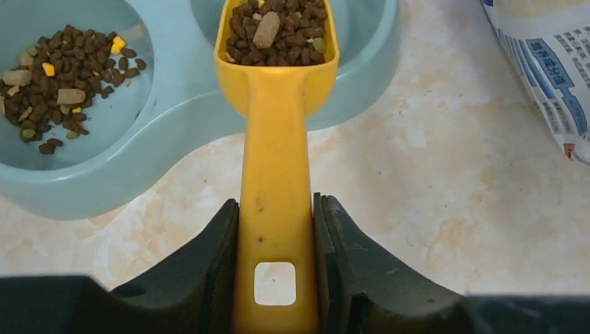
The spot at pixel [113, 240] has a depth from the camera of 28 cm.
The spot at pixel [523, 41] sits 24 cm from the camera.
Taking depth into account, the spot at pixel [271, 6] and the spot at pixel [389, 203] are 15 cm apart.
Taking depth into account, the spot at pixel [48, 241] and the spot at pixel [451, 75] are 30 cm apart.
Looking through the camera, the spot at pixel [271, 6] is about 23 cm away.
